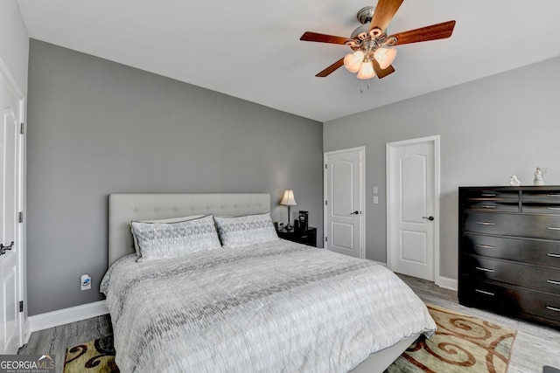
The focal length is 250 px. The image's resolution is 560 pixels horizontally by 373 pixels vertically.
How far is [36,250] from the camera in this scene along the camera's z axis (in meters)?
2.32

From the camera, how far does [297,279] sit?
179 centimetres

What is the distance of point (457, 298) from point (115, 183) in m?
4.10

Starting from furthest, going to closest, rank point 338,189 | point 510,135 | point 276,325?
1. point 338,189
2. point 510,135
3. point 276,325

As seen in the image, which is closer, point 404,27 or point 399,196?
point 404,27

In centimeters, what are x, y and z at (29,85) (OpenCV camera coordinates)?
(-228, -92, 231)

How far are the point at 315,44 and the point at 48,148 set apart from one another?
106 inches

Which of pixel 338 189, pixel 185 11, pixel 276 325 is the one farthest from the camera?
pixel 338 189

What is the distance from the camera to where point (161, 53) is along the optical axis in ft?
8.45

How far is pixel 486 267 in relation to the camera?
265cm

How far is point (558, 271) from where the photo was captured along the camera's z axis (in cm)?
227

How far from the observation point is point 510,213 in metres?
2.52

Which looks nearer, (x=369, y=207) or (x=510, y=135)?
(x=510, y=135)

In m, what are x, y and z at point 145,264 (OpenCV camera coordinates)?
(-1.17, 0.68, 2.21)

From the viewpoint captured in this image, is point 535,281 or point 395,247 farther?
point 395,247

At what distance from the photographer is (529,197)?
2416 mm

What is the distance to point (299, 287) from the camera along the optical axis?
1.65 metres

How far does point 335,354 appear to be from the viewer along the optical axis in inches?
57.2

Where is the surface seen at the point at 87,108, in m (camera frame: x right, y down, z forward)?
(-1.95, -0.79, 2.59)

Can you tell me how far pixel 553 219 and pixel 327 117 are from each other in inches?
128

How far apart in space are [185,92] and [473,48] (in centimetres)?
315

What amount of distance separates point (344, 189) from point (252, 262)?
283 cm

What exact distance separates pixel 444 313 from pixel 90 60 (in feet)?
14.7
